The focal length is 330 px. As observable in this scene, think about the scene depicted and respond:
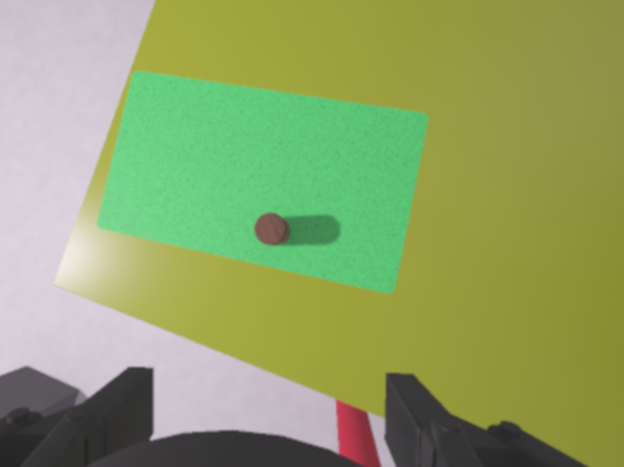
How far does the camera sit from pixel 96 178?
1.464ft

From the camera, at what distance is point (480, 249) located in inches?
16.59

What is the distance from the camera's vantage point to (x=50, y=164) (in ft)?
4.74

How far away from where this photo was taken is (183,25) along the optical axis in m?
0.45

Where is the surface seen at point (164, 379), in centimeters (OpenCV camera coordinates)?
(-63.1, 62.2, 136.8)

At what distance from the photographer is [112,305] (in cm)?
43.5

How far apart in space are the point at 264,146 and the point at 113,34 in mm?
1579

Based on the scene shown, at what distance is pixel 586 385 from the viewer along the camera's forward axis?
1.341ft

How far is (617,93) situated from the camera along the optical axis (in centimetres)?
42.6

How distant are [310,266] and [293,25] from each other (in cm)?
32.9

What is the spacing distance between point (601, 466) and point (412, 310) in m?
0.26

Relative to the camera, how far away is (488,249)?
1.381ft

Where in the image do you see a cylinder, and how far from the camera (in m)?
[271, 229], 0.381 m

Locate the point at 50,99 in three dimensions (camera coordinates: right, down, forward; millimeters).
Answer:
(-1252, -639, 1462)

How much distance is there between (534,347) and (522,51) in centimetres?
35.9
